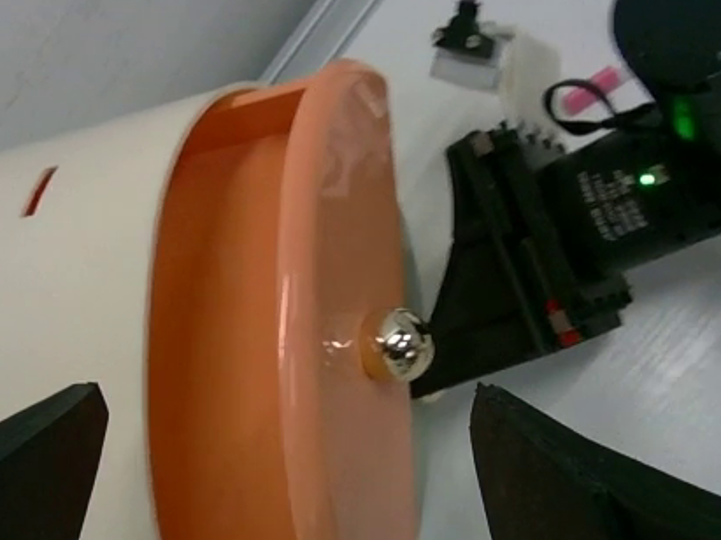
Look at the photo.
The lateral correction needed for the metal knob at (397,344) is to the right.
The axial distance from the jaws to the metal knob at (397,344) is 4.2 cm.
